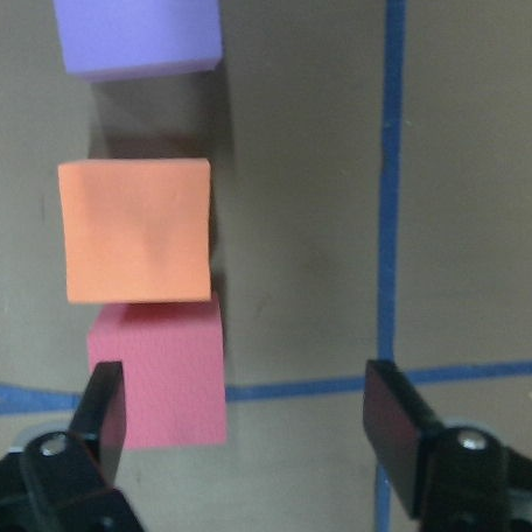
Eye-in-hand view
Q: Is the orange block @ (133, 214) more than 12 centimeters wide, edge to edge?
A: Nope
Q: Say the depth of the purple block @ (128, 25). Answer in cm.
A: 19.8 centimeters
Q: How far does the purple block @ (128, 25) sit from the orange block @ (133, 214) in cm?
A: 6.9 centimeters
